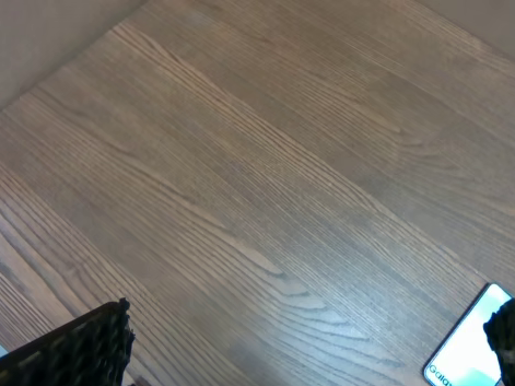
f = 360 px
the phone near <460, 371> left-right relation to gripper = right
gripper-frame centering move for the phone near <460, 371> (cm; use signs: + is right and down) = (19.7, 31.1)
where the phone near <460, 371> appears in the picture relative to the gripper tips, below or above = below
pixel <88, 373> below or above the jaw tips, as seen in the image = below
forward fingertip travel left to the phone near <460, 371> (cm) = 22.5
